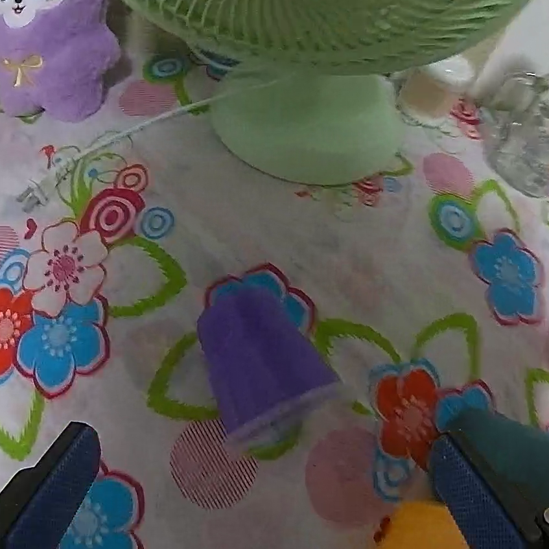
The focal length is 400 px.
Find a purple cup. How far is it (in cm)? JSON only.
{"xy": [262, 362], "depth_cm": 19.9}
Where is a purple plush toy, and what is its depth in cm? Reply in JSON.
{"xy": [48, 15], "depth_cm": 21.5}
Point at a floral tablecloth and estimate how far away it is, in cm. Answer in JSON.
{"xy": [232, 222], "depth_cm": 29.0}
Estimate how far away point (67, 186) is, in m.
0.292
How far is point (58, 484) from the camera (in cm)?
8.5
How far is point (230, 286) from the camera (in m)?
0.274
